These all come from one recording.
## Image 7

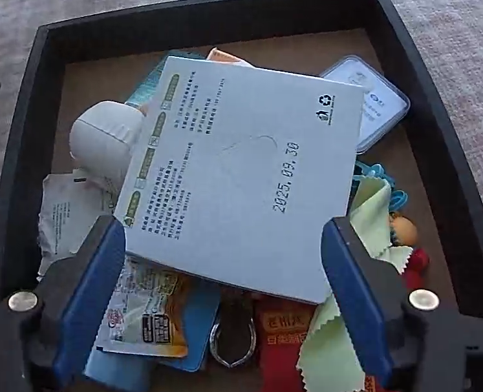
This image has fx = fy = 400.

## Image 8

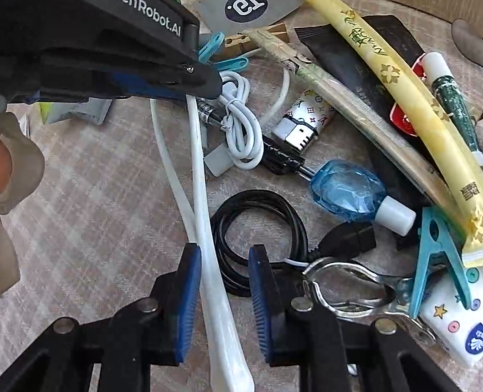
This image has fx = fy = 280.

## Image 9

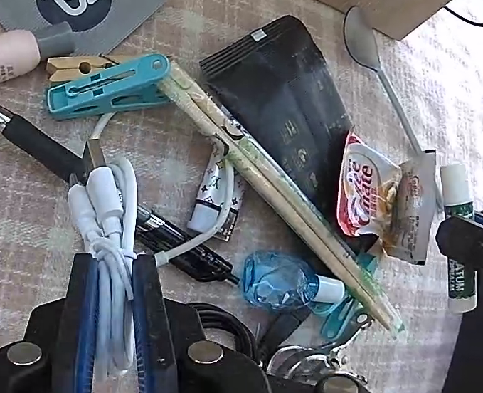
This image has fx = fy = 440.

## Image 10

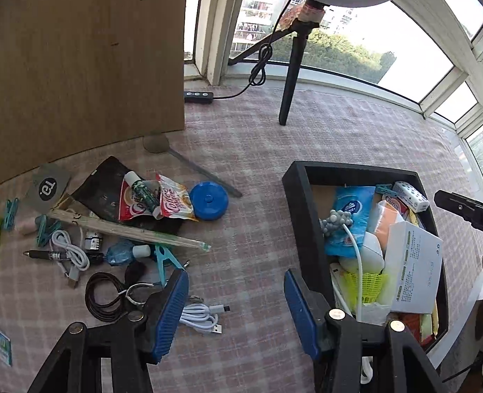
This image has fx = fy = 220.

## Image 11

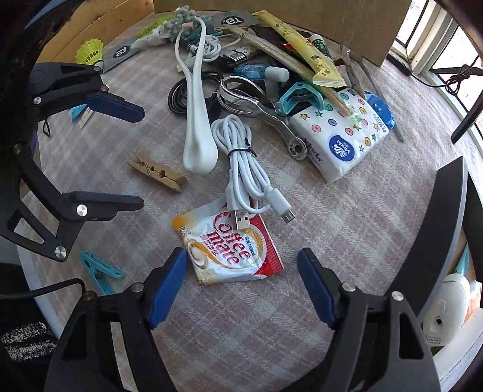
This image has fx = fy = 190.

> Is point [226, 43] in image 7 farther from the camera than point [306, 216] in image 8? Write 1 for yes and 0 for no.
1
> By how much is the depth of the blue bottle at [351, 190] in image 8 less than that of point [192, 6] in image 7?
7 inches
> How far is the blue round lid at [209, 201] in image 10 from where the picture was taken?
10 inches
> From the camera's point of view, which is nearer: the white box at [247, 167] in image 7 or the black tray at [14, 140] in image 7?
the white box
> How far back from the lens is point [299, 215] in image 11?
5 inches
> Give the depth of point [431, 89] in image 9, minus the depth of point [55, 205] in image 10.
5 inches
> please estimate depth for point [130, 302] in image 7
8 inches
